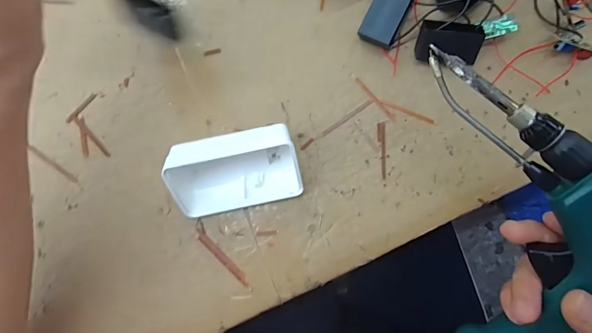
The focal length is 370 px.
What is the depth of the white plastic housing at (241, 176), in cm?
27.1
